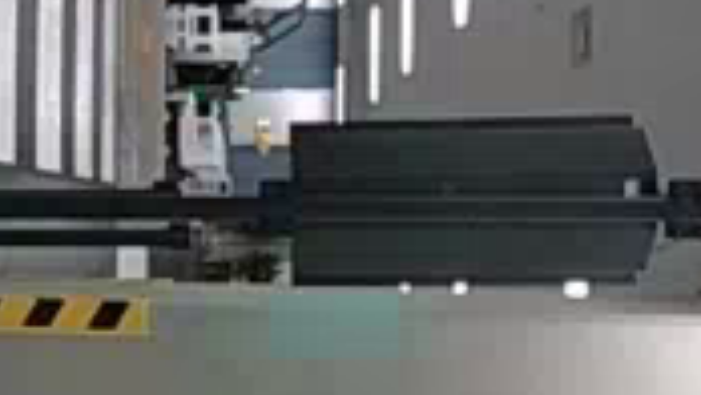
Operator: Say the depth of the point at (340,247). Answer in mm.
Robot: I'd say 1818 mm.
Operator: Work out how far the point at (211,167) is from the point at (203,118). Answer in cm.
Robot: Looks like 51.5 cm.
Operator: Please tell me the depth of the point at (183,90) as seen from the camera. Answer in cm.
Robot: Roughly 900.7 cm from the viewpoint.
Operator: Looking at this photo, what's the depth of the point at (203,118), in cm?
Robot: Approximately 905.8 cm.
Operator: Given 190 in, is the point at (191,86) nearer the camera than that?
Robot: no
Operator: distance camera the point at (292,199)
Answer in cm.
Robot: Around 173.4 cm.
